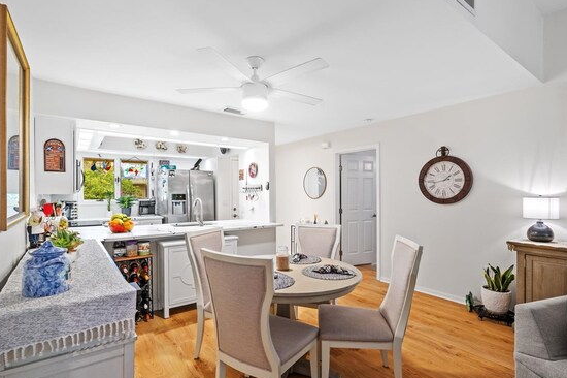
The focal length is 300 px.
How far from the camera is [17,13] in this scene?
1720mm

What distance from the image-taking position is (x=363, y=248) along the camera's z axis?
18.0ft

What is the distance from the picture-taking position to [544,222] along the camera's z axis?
9.72 feet

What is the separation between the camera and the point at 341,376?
2102mm

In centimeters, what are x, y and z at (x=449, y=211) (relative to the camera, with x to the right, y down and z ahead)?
(202, 27, 372)

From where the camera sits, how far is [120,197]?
589cm

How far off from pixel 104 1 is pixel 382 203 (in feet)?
13.0

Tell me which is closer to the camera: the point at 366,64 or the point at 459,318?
the point at 366,64

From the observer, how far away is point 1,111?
118 cm

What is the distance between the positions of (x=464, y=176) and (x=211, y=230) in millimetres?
2953

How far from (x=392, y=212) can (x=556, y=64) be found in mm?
2298

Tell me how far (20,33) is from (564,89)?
14.5 ft

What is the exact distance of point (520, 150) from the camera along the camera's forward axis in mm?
3159

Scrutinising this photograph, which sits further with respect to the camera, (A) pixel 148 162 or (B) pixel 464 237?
(A) pixel 148 162

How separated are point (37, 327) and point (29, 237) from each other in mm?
1367

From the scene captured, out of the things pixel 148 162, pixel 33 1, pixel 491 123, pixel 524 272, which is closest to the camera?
pixel 33 1

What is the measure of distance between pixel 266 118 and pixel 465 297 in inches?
132

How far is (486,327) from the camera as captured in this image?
9.59 feet

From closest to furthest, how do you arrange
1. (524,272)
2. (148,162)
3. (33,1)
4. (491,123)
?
(33,1) < (524,272) < (491,123) < (148,162)

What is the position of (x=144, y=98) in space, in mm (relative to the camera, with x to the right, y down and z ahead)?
(-1560, -1011, 3291)

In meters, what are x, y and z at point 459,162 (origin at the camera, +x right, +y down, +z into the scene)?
(2.07, -0.31, 3.61)

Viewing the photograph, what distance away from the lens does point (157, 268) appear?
334 centimetres

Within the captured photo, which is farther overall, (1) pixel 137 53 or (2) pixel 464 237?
(2) pixel 464 237
